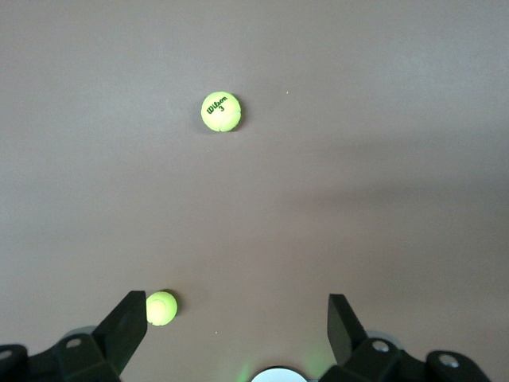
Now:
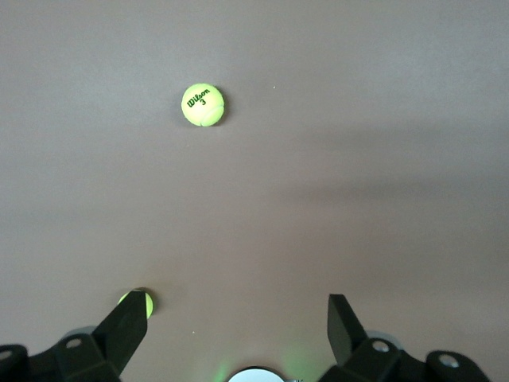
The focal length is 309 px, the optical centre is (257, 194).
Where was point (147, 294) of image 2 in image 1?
[171, 296]
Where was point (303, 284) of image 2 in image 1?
[322, 282]
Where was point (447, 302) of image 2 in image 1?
[467, 296]
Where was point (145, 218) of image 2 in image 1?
[168, 222]
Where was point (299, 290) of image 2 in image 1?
[318, 288]
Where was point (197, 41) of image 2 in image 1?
[214, 53]
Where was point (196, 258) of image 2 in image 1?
[217, 259]
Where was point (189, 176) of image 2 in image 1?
[209, 180]
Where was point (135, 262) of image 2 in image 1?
[159, 264]
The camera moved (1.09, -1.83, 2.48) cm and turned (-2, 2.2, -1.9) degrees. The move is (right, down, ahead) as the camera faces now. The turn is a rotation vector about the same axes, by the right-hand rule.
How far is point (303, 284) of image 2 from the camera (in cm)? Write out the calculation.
Same point in image 1: (322, 282)
Lens distortion: small
Corrected for the turn = (322, 282) rotated by (2, -2.2, 1.9) degrees = (306, 272)
Parallax in y = 272 - 284 = -12 px
Pixels from centre = 272 - 194 = 78 px
Depth = (focal length * move down - pixels from centre * move ahead) / parallax = (309 * (-1.83) - 78 * 2.48) / (-12) = (-565.47 - 193.44) / (-12) = -758.91 / (-12) = 63.2 cm
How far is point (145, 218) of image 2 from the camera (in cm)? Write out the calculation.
Same point in image 1: (168, 222)
Lens distortion: small
Corrected for the turn = (168, 222) rotated by (2, -2.2, 1.9) degrees = (155, 208)
Parallax in x = 155 - 145 = 10 px
Pixels from centre = 155 - 257 = -102 px
Depth = (focal length * move right - pixels from centre * move ahead) / parallax = (309 * 1.09 - (-102) * 2.48) / 10 = (336.81 - (-252.96)) / 10 = 589.77 / 10 = 59.0 cm
